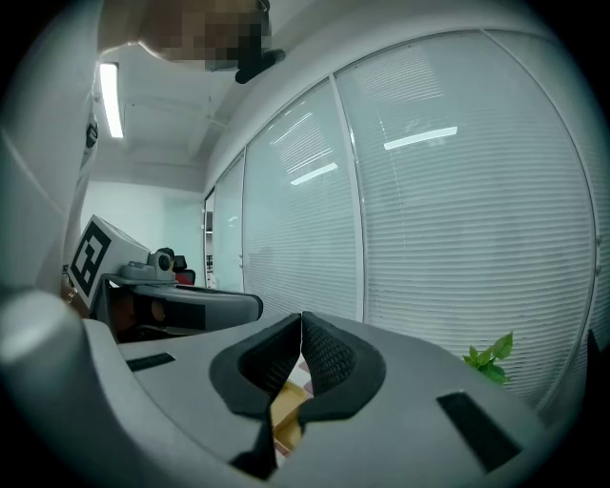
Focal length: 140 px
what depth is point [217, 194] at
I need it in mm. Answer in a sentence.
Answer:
Point [217, 194] has a depth from the camera of 2047 millimetres.
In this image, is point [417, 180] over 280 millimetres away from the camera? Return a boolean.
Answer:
True
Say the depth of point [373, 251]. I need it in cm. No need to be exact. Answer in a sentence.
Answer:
Point [373, 251] appears at a camera distance of 55 centimetres.
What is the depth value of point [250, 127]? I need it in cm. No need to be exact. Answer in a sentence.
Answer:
In camera coordinates, point [250, 127] has a depth of 138 centimetres.
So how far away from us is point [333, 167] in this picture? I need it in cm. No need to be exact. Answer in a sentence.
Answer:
In this image, the depth of point [333, 167] is roughly 69 centimetres.
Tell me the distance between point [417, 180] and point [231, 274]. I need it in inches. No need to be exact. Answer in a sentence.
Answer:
Point [417, 180] and point [231, 274] are 68 inches apart.
